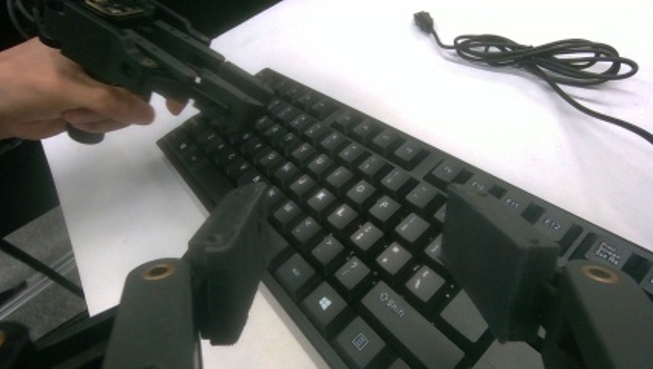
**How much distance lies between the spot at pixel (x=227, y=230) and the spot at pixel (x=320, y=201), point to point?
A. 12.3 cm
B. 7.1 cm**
A.

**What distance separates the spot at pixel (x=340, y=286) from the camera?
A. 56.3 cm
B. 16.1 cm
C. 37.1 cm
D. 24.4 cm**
B.

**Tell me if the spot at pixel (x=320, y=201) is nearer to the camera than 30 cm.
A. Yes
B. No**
A.

